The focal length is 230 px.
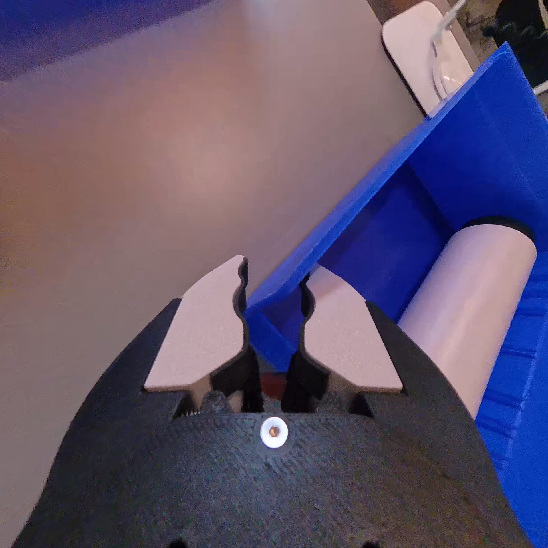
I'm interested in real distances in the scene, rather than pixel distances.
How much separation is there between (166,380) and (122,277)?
114 mm

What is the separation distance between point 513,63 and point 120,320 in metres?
0.34

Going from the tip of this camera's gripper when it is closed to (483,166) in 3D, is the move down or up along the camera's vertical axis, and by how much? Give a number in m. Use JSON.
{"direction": "up", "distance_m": 0.101}

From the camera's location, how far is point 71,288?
0.456ft

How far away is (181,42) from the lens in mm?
184

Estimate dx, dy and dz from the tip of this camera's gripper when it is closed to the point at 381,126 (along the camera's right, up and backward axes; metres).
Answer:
(0.126, 0.164, -0.122)

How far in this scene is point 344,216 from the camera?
106 mm

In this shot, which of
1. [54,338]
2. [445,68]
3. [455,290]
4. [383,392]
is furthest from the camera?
[445,68]

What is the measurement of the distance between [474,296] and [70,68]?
0.34 metres

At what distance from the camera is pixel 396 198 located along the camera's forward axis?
260 mm

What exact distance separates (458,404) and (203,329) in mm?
76

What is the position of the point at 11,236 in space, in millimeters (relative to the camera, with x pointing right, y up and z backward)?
(-150, 22, -131)

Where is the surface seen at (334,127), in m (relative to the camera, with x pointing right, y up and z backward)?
(0.063, 0.151, -0.238)

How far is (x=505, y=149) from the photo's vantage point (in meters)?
0.21

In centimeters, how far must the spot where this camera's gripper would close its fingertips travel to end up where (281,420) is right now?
10.1

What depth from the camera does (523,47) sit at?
1048 millimetres

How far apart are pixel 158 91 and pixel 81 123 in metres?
0.06

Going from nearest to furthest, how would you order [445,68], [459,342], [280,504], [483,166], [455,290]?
[280,504] < [459,342] < [455,290] < [483,166] < [445,68]

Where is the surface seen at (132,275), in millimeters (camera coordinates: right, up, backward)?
(-94, -1, -152)

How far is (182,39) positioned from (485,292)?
1.062 feet

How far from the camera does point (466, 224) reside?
0.25 m

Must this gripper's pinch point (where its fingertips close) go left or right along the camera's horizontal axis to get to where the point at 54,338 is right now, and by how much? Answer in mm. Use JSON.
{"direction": "left", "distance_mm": 126}

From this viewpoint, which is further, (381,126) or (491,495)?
(381,126)

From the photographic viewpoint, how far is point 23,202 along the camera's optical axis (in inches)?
5.31

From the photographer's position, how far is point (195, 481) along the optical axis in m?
0.04

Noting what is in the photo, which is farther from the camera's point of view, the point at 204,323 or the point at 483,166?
the point at 483,166

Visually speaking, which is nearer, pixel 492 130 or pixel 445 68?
pixel 492 130
